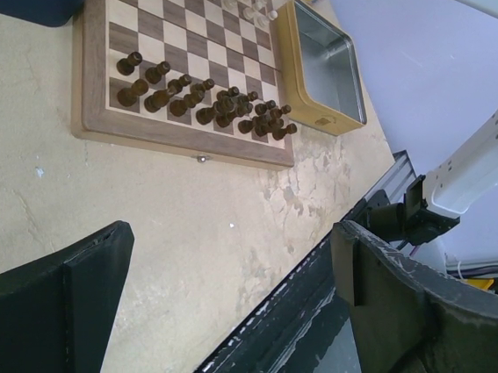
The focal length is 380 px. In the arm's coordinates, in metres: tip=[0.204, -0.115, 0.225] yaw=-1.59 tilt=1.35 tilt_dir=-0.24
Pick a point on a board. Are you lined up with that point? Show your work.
Board: pixel (145, 15)
Spot straight below the gripper: (47, 282)
Gap right in the image ≈ 0.026 m
Gap up in the image ≈ 0.271 m
Image right, in the arm's axes = (cos(yaw), sin(yaw)) = (cos(-1.59), sin(-1.59)) = (-0.019, -1.000)
Image up, in the arm's axes = (-sin(yaw), cos(yaw)) = (1.000, -0.019)
Move = gap right × image right + gap up × image up = 0.026 × (-0.019, -1.000) + 0.271 × (1.000, -0.019) = (0.271, -0.031) m
Target = tip + move = (0.204, -0.115) + (0.271, -0.031) = (0.475, -0.146) m
Length of the move = √(0.271² + (-0.031)²) = 0.273 m
Lined up (within 0.02 m)? 0.273 ≥ 0.02, so no
